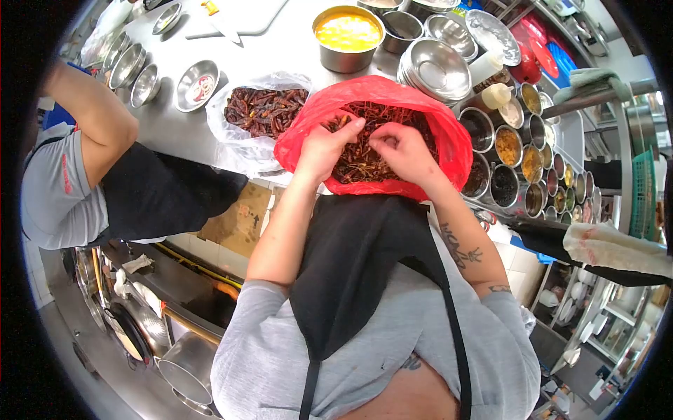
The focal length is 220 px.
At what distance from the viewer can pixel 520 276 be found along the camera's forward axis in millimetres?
1587

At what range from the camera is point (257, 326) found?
0.674ft

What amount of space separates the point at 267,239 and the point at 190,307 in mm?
734

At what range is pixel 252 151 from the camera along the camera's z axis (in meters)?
0.443

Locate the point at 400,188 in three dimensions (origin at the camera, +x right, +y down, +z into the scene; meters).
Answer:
(0.089, -0.035, 0.392)

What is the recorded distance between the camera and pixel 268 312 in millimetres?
250

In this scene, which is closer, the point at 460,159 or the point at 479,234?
the point at 479,234

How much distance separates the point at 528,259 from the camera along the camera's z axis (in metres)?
1.421

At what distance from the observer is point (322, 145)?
1.028 ft

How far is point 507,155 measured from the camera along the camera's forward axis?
19.05 inches

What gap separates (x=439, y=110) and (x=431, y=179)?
11.8 centimetres

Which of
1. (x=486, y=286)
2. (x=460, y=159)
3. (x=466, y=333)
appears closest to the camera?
(x=466, y=333)

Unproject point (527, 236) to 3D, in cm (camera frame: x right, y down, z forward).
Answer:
(58.0, 9.6, 53.3)

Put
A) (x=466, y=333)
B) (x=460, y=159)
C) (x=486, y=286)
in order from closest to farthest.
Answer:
(x=466, y=333) → (x=486, y=286) → (x=460, y=159)

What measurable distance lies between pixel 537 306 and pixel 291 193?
89.77 inches

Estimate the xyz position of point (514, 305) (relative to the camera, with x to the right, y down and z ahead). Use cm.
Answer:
(25.6, 15.5, 24.2)

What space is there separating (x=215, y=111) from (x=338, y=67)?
0.330m

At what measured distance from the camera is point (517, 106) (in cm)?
45.3

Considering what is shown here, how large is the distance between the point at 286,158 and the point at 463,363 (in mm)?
375

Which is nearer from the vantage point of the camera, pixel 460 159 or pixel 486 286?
pixel 486 286

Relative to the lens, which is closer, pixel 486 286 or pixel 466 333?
pixel 466 333

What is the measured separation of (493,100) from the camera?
0.382 m

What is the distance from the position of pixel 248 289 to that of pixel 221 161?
369 millimetres
